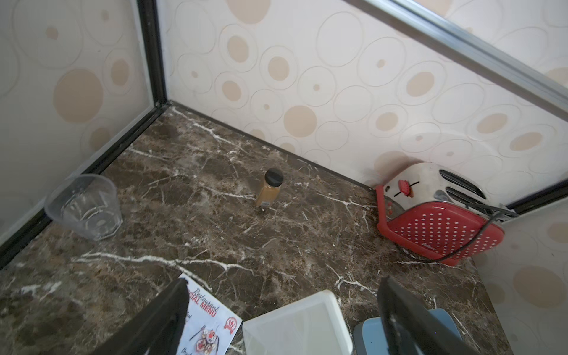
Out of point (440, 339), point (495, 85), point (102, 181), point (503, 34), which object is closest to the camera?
point (440, 339)

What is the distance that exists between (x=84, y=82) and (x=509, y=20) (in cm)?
84.3

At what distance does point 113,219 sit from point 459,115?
2.701 feet

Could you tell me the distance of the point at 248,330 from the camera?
13.32 inches

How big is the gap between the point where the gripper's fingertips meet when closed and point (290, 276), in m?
0.380

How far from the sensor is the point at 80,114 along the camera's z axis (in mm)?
416

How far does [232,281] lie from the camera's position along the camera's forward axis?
39.7 cm

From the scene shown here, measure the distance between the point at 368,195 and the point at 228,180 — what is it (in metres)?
0.469

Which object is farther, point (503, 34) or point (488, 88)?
point (488, 88)

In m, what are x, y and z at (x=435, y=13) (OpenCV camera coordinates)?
(0.305, -0.304, 0.392)

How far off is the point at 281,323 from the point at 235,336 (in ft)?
0.425

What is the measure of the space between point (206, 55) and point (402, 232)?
0.709m

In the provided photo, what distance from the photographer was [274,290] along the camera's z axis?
414 millimetres

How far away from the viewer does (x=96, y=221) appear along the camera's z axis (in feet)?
1.093

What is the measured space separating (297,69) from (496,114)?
0.517m

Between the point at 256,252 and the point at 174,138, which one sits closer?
the point at 256,252

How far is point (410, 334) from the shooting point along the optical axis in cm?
7.2

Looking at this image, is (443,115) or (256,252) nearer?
(256,252)

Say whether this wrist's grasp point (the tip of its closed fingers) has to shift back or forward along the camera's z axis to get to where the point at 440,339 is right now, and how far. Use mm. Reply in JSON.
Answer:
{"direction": "back", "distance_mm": 35}

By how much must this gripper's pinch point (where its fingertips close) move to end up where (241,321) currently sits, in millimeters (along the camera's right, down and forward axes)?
(-74, 197, 270)

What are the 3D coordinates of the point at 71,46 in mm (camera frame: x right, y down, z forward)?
(-375, -220, 354)

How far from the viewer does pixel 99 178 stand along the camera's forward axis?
1.112ft

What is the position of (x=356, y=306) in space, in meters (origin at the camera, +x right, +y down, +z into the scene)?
(0.170, 0.276, 0.454)

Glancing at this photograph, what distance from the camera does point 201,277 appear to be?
1.254ft

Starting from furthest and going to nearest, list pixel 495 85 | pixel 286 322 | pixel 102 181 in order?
pixel 495 85 → pixel 102 181 → pixel 286 322

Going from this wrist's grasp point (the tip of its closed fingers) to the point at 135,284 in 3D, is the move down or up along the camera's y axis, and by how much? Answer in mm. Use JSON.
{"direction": "down", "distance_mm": 123}

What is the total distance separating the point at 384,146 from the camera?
627 millimetres
